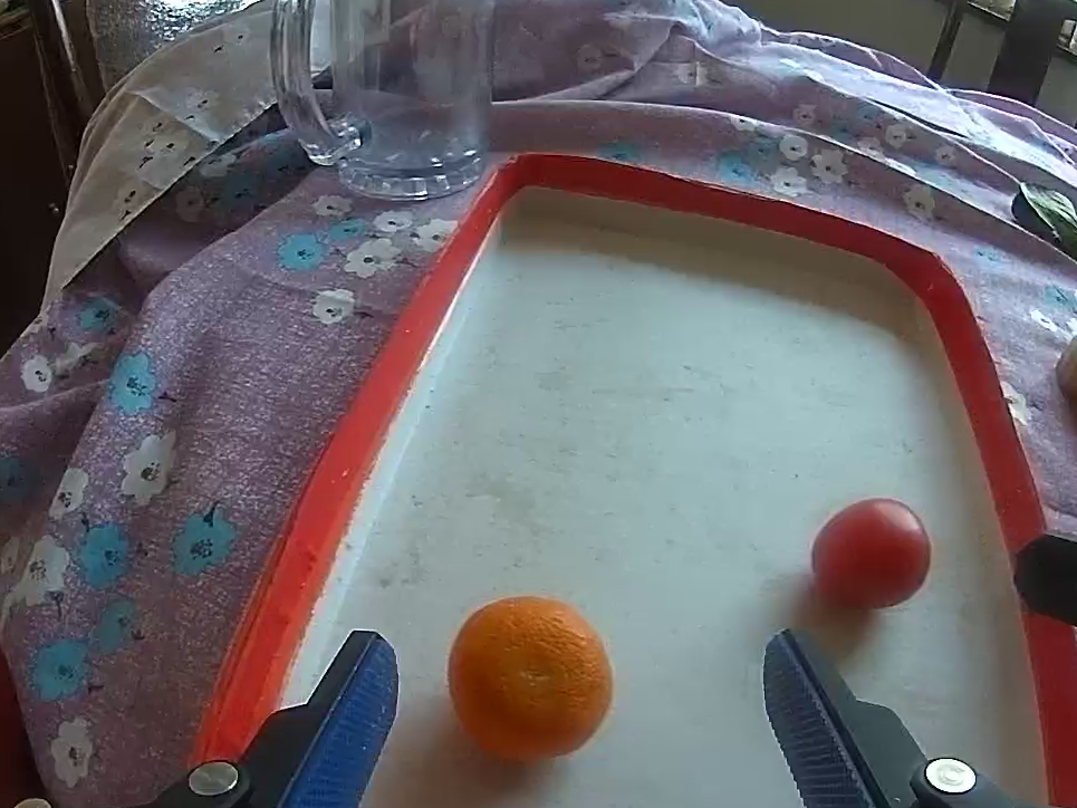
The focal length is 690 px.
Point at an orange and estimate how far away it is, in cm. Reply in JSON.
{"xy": [529, 674], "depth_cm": 13.2}
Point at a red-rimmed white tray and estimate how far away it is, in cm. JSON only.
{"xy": [623, 402], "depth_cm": 22.9}
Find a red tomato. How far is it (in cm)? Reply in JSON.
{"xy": [871, 554], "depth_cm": 17.1}
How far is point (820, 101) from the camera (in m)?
0.453
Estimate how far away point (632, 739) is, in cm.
15.6
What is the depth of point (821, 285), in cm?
28.9
